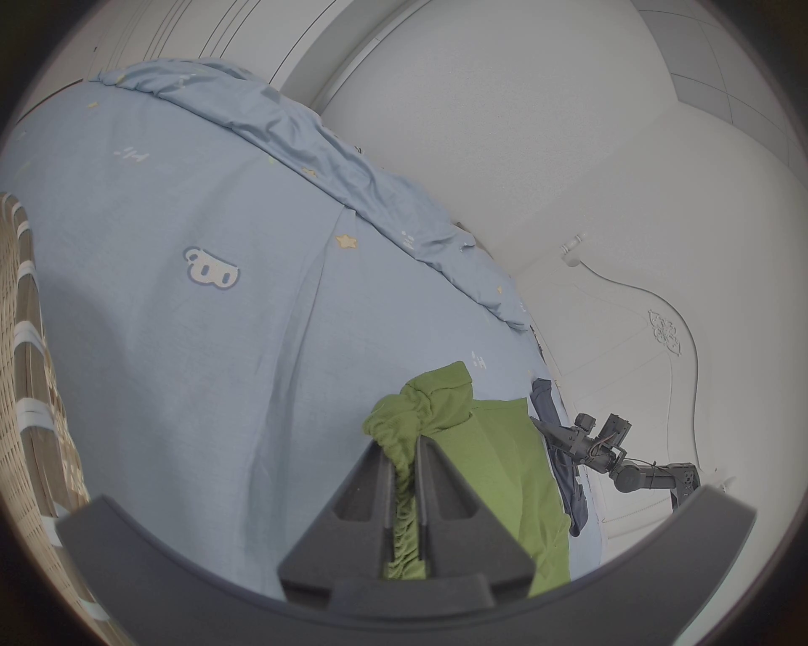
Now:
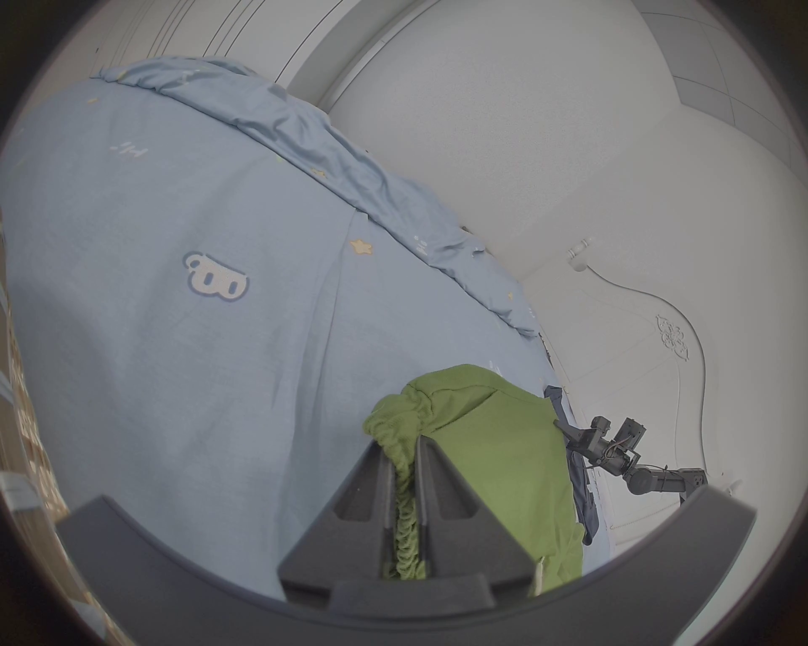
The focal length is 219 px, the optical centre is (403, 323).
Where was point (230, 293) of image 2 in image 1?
[223, 282]
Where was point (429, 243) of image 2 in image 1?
[415, 238]
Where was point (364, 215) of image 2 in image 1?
[351, 211]
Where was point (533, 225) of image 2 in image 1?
[528, 221]
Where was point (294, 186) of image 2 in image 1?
[284, 186]
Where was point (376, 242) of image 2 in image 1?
[362, 237]
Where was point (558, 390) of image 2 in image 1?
[548, 382]
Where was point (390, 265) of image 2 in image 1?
[375, 259]
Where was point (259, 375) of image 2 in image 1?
[246, 351]
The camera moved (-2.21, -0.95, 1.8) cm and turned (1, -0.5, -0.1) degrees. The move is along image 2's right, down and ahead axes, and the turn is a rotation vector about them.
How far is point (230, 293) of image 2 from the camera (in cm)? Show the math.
Same point in image 1: (223, 282)
Lens distortion: too large to triangulate
Depth by eye ~ 12.5 cm
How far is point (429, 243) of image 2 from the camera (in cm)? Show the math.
Same point in image 1: (415, 238)
Lens distortion: small
With the camera's turn undone = (415, 238) rotated by (-1, 0.5, 0.1) degrees = (417, 242)
Shift in x = 417 - 429 = -12 px
Pixels from centre = 417 - 403 = 14 px
Depth = (focal length * move right - pixels from centre * move ahead) / shift = (219 * (-2.21) - 14 * 1.8) / (-12) = (-483.99 - 25.2) / (-12) = -509.19 / (-12) = 42.4 cm
